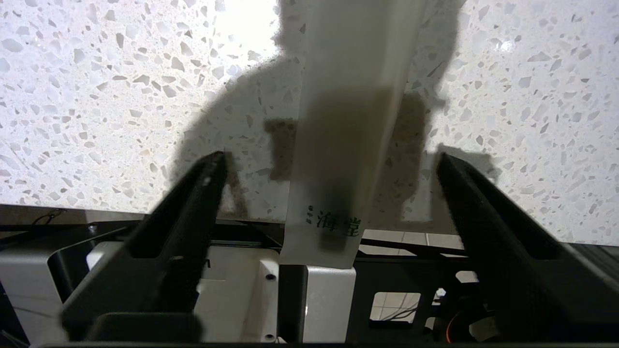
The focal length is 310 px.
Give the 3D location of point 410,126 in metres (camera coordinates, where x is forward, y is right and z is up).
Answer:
(0.129, 0.041, 0.020)

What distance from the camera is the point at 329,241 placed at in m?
0.138

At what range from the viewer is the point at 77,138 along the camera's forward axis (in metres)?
0.128

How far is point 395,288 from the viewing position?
34.9 centimetres

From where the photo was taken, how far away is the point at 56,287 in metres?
0.326

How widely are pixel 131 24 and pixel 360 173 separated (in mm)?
101

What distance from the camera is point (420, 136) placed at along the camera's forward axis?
131 millimetres

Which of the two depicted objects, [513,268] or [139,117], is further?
[139,117]

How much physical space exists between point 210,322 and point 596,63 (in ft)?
0.940

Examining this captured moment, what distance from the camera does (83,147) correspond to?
12.9cm

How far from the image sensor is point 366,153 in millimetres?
128

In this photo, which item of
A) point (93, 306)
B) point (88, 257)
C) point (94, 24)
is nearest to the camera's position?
point (93, 306)

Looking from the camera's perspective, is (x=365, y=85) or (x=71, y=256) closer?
(x=365, y=85)

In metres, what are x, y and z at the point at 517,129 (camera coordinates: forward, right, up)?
(0.130, 0.087, 0.019)

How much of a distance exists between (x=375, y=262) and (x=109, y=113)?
0.284m

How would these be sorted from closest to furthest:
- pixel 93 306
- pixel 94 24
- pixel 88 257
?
pixel 93 306, pixel 94 24, pixel 88 257

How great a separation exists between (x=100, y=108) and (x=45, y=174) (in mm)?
43

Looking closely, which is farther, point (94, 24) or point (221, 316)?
point (221, 316)

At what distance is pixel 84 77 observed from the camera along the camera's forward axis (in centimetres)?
11.7

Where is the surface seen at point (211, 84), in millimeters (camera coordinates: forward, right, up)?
(120, -38, 35)

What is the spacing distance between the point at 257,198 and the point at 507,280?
0.099 metres

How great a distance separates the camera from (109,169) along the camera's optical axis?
0.134m

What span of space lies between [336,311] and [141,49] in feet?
1.053
